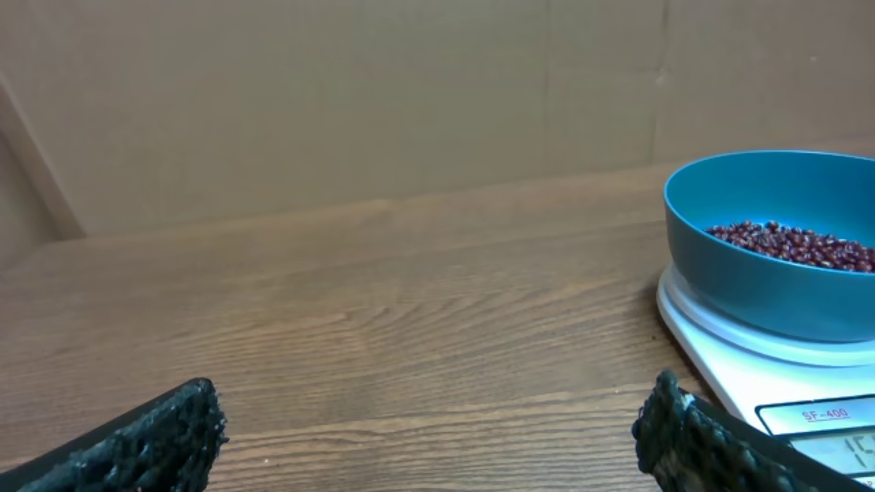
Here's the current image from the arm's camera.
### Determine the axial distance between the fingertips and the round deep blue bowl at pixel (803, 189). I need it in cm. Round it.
25

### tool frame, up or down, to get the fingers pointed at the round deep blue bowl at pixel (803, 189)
down

